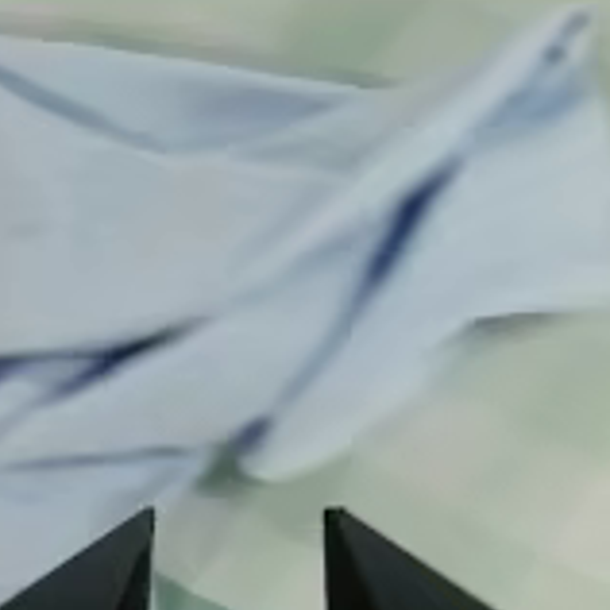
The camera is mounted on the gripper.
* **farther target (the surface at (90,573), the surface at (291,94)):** surface at (291,94)
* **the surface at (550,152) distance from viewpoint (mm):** 318
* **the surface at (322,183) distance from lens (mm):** 323
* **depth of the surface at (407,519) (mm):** 344
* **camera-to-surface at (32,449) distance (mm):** 345
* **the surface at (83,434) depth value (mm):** 342
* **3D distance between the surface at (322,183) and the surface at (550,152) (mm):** 79
